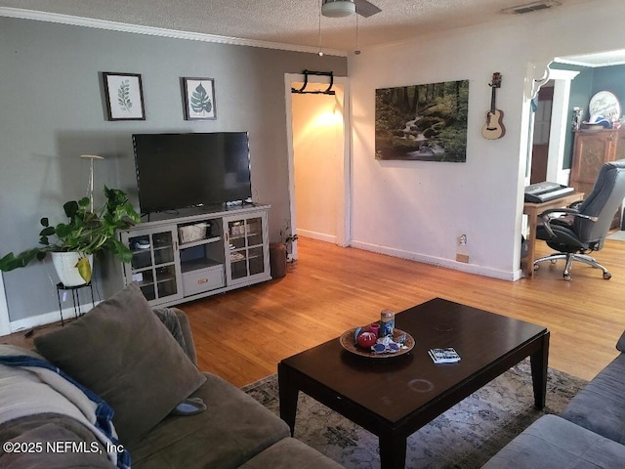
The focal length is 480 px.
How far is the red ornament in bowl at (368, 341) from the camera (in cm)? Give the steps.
Edge pixels: (357, 340), (377, 340)
True size ≈ 8.9 cm
Apparent size = 377 - 357 = 20 px
Distance from the camera = focal length × true size / apparent size = 480 × 8.9 / 20 = 213.6 cm
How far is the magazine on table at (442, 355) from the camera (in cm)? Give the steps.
Edge pixels: (430, 357), (459, 354)
True size ≈ 12.4 cm
Apparent size = √((459 - 430)² + (357 - 354)²) = 29 px
Distance from the camera = focal length × true size / apparent size = 480 × 12.4 / 29 = 205.2 cm
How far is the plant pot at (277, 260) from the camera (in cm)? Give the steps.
Edge pixels: (278, 242), (278, 278)
True size ≈ 35.6 cm
Apparent size = 278 - 242 = 36 px
Distance from the camera = focal length × true size / apparent size = 480 × 35.6 / 36 = 474.7 cm
